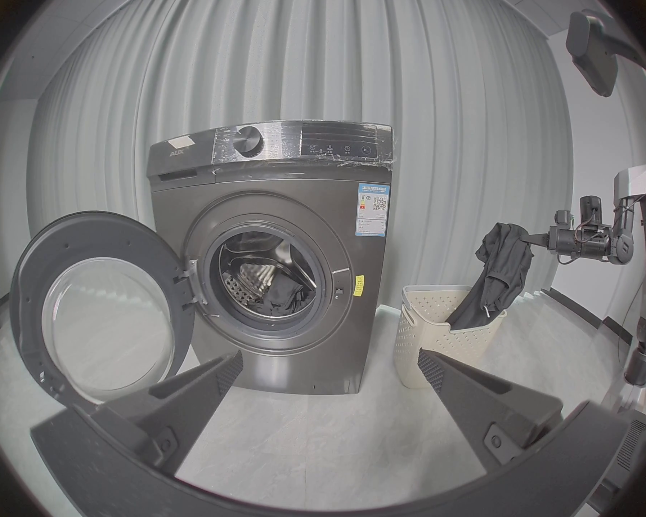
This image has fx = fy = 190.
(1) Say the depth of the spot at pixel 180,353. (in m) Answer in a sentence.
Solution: That's 0.398 m.
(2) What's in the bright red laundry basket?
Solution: The basket is cream, not red; dark cloth hangs into it.
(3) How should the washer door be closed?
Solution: Swing it gently on its hinge, keeping cloth clear of the seal.
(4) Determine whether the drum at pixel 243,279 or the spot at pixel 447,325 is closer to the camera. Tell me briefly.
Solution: The spot at pixel 447,325, I think.
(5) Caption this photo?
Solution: A robot arm holds dark fabric over a basket beside an open front-loading washing machine.
